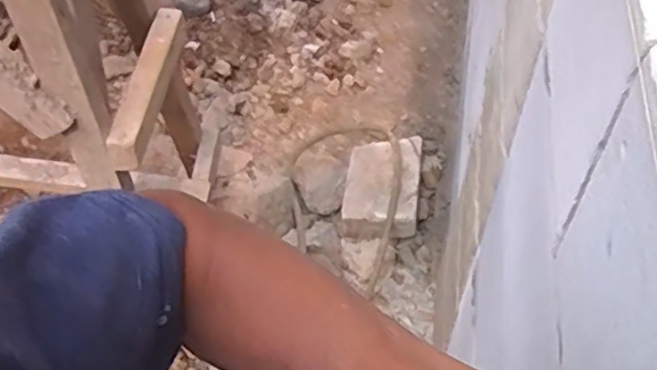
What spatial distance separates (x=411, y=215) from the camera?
1.643 m

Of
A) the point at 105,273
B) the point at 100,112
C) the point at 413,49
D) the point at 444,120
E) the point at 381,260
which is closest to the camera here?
the point at 105,273

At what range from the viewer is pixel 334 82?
1.964 metres

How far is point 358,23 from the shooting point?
6.965ft

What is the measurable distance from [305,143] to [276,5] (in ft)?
1.510

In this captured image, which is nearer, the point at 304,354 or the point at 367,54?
the point at 304,354

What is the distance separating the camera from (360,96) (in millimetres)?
1981

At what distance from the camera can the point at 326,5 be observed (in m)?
2.107

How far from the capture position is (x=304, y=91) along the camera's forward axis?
1.952 m

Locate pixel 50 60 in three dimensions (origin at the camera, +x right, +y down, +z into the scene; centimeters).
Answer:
(-38.6, -17.3, 89.6)

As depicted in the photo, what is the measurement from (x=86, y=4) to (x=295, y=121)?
0.940m

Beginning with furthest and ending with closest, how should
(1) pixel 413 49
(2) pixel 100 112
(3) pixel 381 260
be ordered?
1. (1) pixel 413 49
2. (3) pixel 381 260
3. (2) pixel 100 112

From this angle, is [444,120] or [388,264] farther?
[444,120]

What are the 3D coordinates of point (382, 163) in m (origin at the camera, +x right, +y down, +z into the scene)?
(0.143, -0.056, 1.715)

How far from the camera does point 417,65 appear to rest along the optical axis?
6.729 ft

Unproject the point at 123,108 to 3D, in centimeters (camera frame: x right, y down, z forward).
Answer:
(-34.7, -12.9, 109.5)

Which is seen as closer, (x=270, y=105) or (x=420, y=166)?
(x=420, y=166)

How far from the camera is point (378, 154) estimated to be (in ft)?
5.813

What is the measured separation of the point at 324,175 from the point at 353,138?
26.4cm

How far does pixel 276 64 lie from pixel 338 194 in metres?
0.535

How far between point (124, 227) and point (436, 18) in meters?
2.025

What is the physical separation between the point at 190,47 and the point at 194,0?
199 millimetres

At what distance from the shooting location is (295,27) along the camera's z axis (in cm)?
200.3
